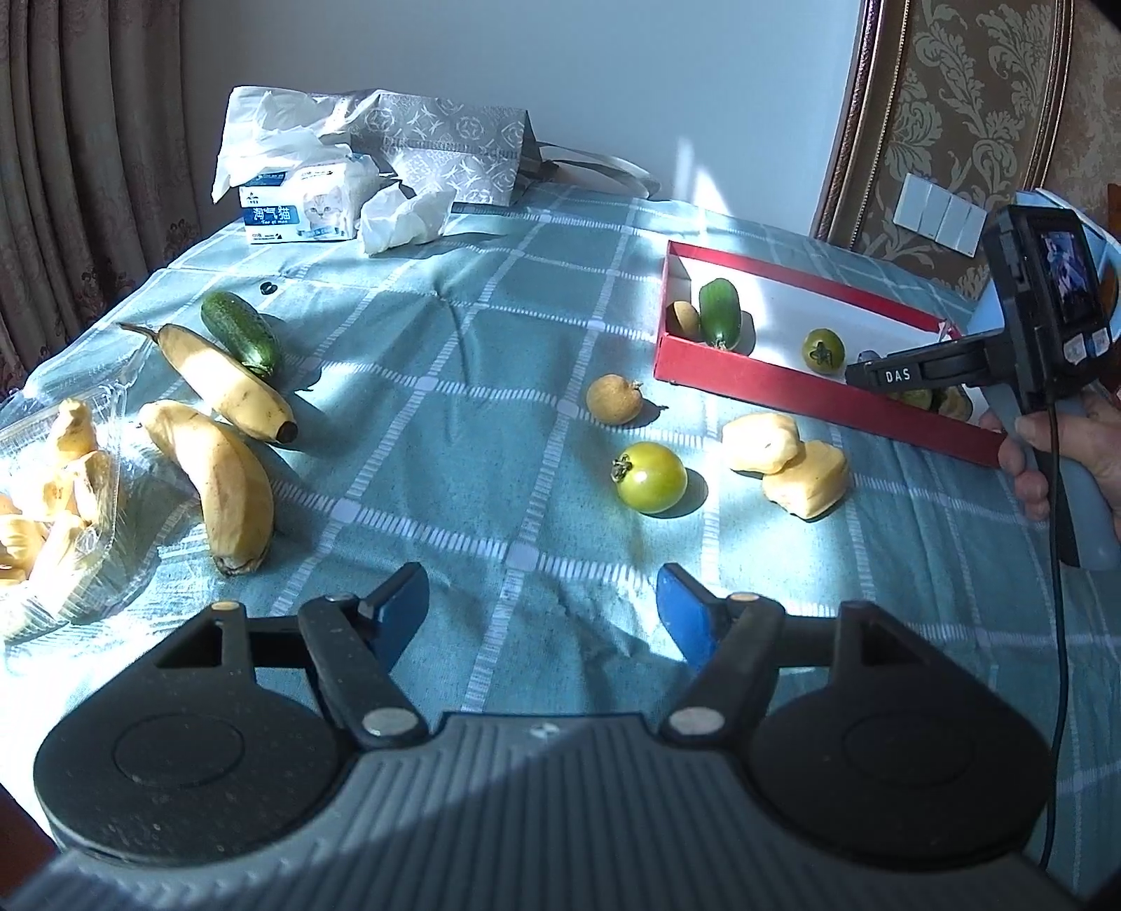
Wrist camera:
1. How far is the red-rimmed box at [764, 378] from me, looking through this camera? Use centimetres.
Depth: 30.9 centimetres.
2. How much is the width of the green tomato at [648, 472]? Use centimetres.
The green tomato at [648, 472]: about 3.4 centimetres.
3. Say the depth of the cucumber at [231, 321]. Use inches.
I'd estimate 12.0 inches.
